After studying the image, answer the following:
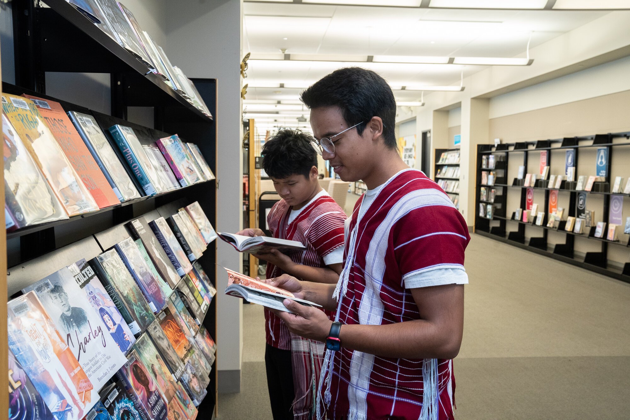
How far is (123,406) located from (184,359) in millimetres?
607

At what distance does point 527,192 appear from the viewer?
8.23m

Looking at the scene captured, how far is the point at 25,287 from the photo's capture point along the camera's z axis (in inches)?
35.7

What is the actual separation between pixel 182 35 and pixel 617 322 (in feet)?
14.2

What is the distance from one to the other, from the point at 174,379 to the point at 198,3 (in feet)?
7.47

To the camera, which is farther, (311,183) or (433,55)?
(433,55)

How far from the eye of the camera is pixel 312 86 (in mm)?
1178

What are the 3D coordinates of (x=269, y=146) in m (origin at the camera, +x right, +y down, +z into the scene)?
(-0.20, -0.28, 1.91)

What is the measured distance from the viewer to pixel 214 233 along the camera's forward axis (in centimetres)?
232

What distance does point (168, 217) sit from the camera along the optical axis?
6.19 feet

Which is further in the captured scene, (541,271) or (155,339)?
(541,271)

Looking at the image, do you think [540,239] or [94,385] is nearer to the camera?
[94,385]

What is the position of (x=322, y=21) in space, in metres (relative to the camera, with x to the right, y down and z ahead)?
(0.11, -2.60, 6.15)

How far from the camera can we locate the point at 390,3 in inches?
175

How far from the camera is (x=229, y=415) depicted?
260cm

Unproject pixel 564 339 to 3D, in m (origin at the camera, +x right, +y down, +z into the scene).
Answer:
(2.06, 1.07, 3.68)

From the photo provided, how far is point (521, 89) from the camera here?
849 cm

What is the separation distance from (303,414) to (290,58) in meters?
5.53

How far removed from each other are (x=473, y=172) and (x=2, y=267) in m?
10.1

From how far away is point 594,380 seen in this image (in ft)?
9.87

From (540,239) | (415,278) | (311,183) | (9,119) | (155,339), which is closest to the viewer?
(9,119)

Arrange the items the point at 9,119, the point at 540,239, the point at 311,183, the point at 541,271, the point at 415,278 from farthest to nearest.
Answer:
the point at 540,239, the point at 541,271, the point at 311,183, the point at 415,278, the point at 9,119

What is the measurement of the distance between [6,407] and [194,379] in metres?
1.30
